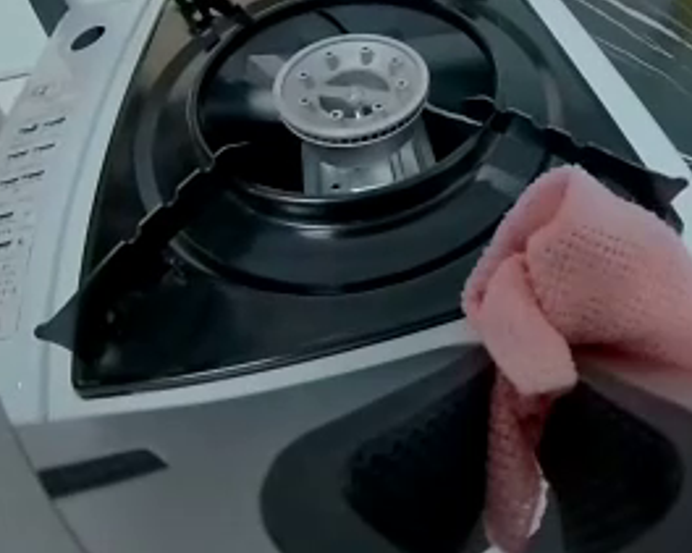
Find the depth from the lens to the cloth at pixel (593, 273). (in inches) 3.2
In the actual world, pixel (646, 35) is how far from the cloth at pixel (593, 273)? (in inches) 13.9
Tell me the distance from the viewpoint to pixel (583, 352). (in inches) 3.5
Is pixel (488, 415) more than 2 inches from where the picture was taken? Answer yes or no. yes
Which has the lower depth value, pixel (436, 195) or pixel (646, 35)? pixel (436, 195)
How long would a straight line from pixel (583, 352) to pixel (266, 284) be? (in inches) 3.8
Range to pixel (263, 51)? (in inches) 7.2
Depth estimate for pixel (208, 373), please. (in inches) 5.1
